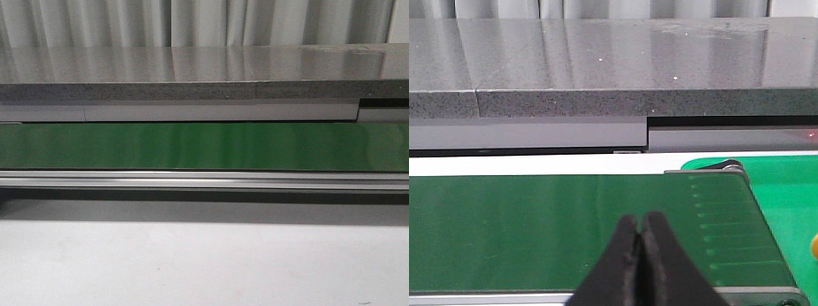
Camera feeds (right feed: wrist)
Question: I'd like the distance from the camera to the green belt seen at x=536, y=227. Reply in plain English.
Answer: Depth: 34.7 centimetres.

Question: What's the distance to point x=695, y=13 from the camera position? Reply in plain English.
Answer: The depth is 115.0 centimetres.

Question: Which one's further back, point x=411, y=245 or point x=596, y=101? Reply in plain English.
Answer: Point x=596, y=101, I'd say.

